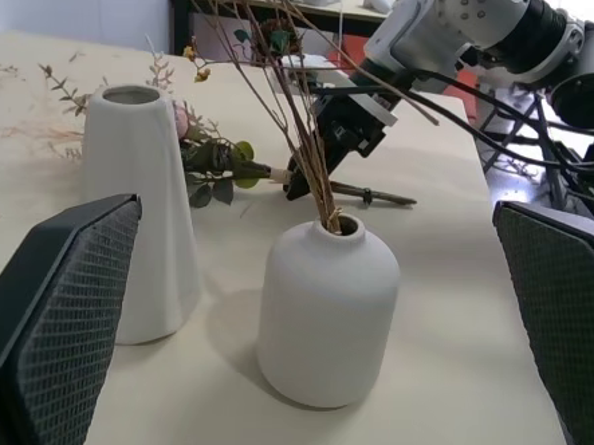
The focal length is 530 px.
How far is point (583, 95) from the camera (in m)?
0.40
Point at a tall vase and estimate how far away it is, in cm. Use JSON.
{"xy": [132, 156], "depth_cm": 26.2}
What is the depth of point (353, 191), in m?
0.48
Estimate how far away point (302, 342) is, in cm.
25.7
